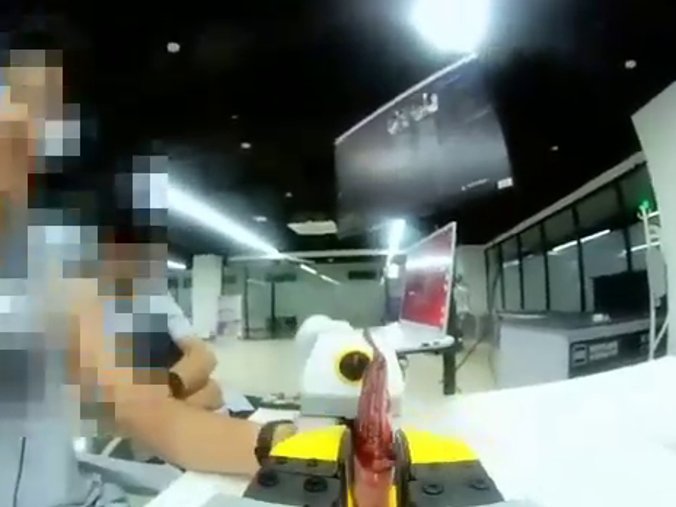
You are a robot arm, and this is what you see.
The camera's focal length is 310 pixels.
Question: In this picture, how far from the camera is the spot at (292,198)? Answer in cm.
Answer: 412

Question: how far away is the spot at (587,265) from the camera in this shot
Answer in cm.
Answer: 304

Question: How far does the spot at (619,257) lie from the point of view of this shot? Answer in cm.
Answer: 245

